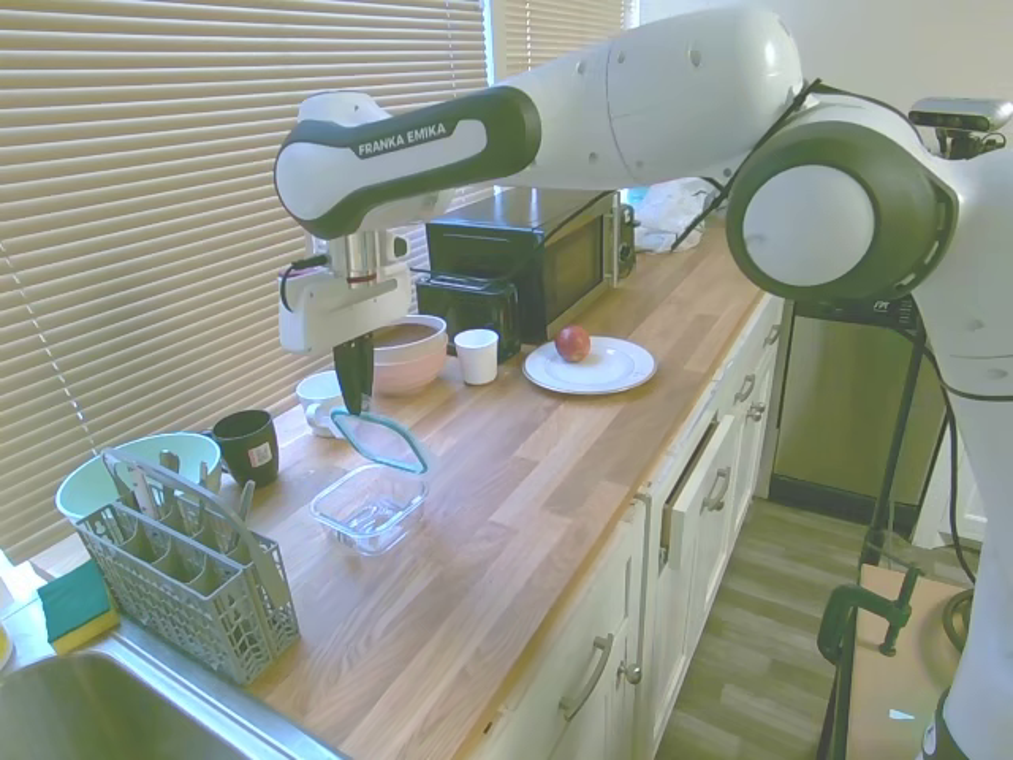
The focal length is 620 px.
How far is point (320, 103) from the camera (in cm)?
61.2
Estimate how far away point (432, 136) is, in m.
0.467
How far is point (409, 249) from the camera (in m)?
0.754
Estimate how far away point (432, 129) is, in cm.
46.6
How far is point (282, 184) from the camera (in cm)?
53.6
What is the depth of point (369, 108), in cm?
61.5
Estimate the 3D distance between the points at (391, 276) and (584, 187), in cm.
33.4
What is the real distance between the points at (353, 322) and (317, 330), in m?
0.059
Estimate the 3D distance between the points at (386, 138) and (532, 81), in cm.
12.0
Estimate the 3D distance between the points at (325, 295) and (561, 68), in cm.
33.7
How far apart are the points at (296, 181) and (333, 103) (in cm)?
13.7
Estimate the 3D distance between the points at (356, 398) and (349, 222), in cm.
27.3
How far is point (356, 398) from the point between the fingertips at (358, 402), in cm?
1.7
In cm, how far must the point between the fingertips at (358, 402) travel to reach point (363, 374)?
4.0
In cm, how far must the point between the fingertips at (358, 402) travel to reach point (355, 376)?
4.7
